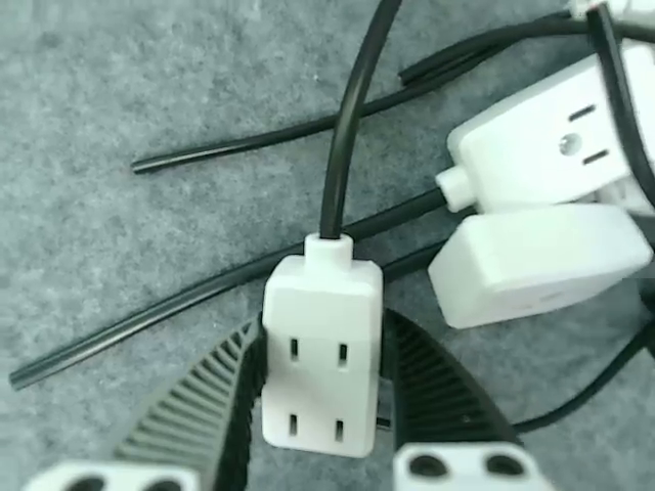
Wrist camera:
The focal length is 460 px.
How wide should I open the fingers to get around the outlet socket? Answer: 1.1 in
